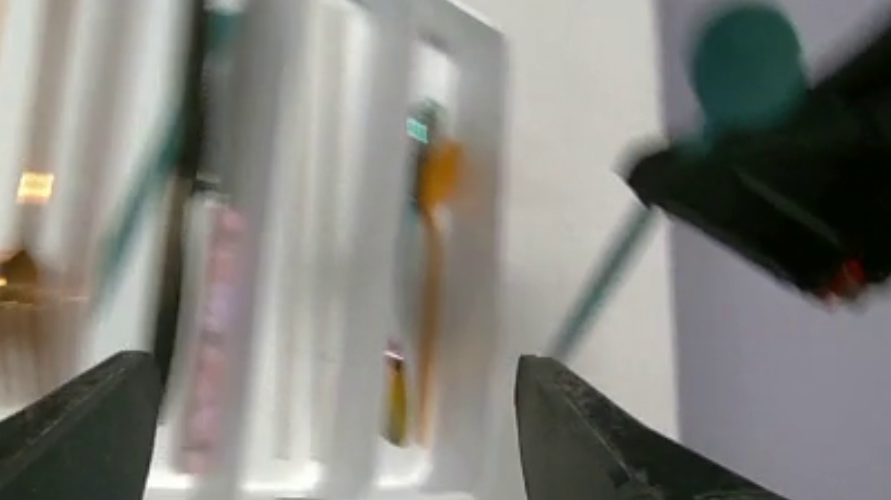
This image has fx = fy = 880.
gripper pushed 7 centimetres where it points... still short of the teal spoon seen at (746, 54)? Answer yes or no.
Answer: yes
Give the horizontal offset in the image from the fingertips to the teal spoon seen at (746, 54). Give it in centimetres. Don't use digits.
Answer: fourteen centimetres to the right
